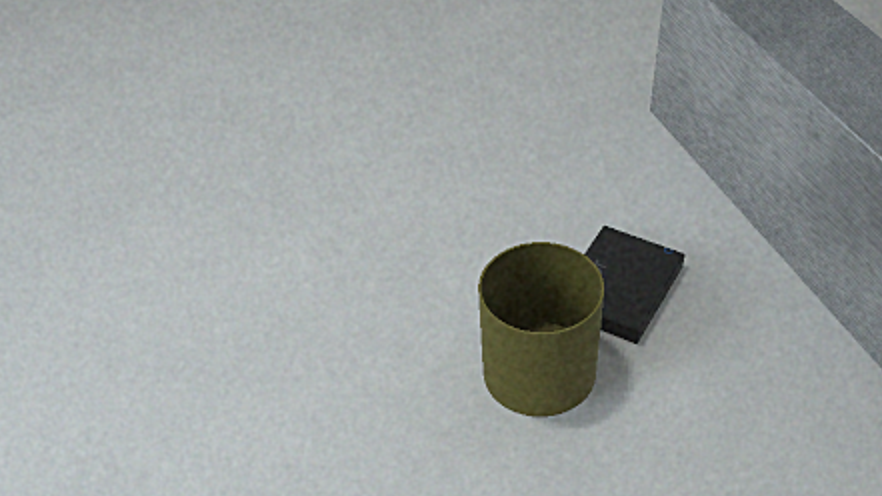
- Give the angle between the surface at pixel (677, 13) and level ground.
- 90°
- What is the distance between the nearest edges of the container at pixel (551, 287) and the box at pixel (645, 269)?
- 1.0 cm
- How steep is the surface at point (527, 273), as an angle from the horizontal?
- 90°
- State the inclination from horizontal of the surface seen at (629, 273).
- 0°
